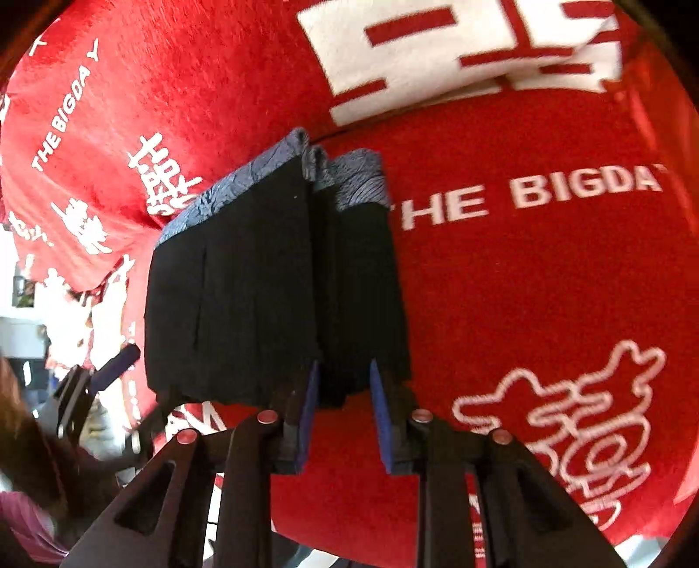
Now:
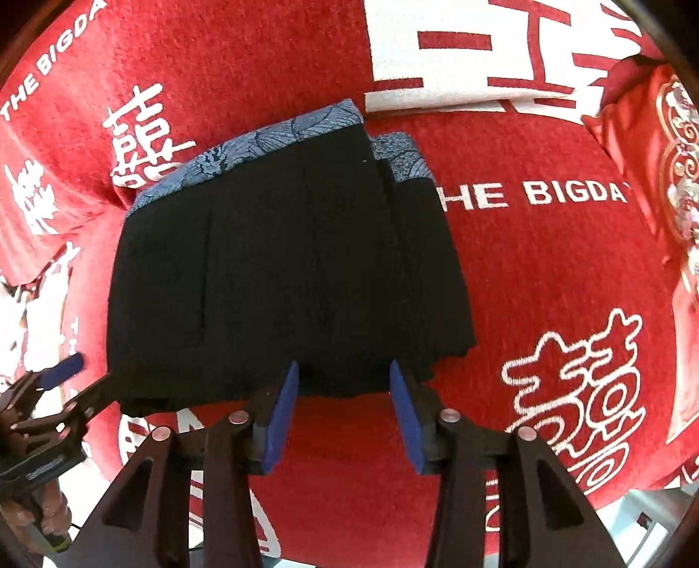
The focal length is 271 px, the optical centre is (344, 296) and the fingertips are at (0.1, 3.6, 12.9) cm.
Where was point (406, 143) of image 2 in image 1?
[359, 163]
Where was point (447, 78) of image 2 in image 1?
[411, 71]
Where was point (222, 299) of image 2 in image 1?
[208, 323]
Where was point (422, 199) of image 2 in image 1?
[358, 227]
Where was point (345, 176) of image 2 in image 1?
[282, 216]
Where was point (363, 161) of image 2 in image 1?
[294, 197]
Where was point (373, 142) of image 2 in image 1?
[325, 168]
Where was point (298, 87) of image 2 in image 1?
[267, 117]
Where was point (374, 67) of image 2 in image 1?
[330, 81]
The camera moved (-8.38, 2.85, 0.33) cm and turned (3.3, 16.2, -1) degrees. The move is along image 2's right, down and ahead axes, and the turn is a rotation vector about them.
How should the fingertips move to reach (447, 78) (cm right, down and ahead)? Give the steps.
Same point in image 1: (411, 71)
Lens distortion: too large to triangulate
Depth by eye ≈ 17.3 cm
Right of the camera ≈ 9.4 cm
Down from the camera ≈ -20.0 cm
From the fingertips = (right, down, depth) - fingertips = (9.4, -20.0, 17.3) - (0.1, 3.6, 12.9) = (9.3, -23.6, 4.4) cm
Between the fingers? no
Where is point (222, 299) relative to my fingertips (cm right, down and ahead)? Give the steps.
Same point in image 1: (208, 323)
Lens distortion: too large to triangulate
Depth by eye ≈ 14.7 cm
Right of the camera ≈ -7.2 cm
Down from the camera ≈ 0.2 cm
From the fingertips = (right, down, depth) - fingertips = (-7.2, 0.2, 14.7) - (0.1, 3.6, 12.9) = (-7.3, -3.4, 1.8) cm
Between the fingers? no
